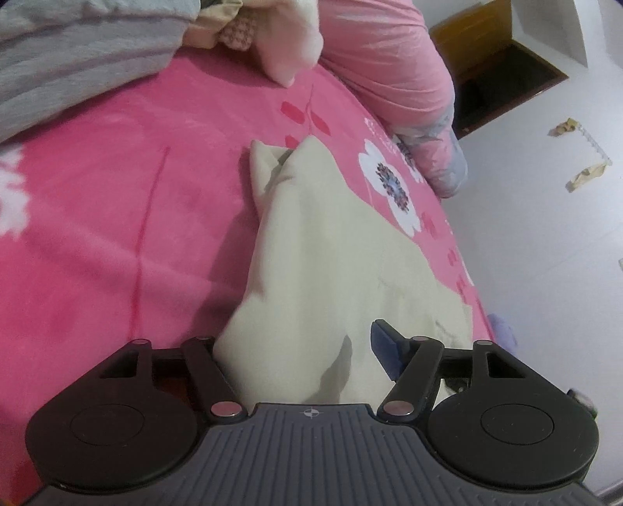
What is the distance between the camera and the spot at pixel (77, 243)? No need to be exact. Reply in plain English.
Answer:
Looks like 0.09 m.
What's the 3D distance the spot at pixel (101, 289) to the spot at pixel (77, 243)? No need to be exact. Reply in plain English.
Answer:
They're about 0.02 m apart.
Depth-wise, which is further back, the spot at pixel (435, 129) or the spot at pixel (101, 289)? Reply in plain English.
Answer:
The spot at pixel (435, 129) is further away.
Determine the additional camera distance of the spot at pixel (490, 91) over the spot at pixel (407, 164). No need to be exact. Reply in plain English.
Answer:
1.05 m behind.
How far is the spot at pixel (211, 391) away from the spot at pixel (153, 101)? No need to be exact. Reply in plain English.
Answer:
approx 0.19 m
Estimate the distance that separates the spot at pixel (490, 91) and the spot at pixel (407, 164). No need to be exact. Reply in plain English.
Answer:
Close to 2.02 m.
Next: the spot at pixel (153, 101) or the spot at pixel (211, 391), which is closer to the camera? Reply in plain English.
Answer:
The spot at pixel (211, 391) is nearer.
